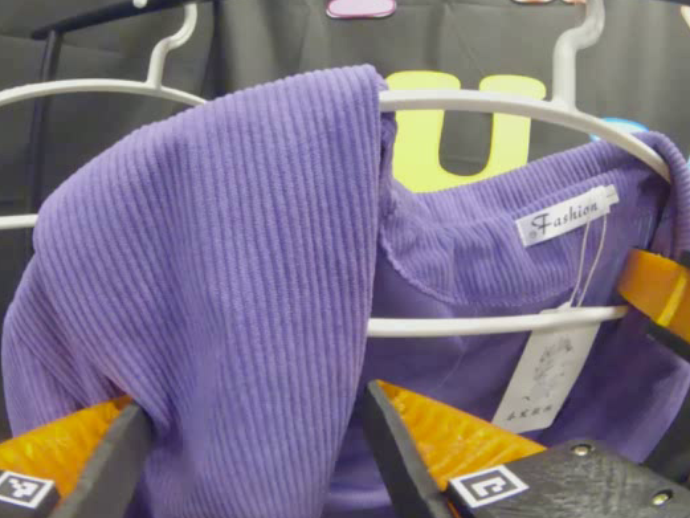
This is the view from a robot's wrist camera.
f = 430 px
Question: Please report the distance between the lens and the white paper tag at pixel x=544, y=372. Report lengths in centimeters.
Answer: About 19.4 cm.

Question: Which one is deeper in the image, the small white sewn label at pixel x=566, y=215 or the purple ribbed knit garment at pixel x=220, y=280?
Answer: The small white sewn label.

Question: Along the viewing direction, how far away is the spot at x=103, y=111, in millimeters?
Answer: About 791 mm.

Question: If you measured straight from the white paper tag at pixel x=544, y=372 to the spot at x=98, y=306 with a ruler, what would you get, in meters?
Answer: About 0.201 m.

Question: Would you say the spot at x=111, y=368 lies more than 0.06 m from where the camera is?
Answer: Yes.

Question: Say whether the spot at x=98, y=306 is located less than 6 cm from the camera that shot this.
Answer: No.

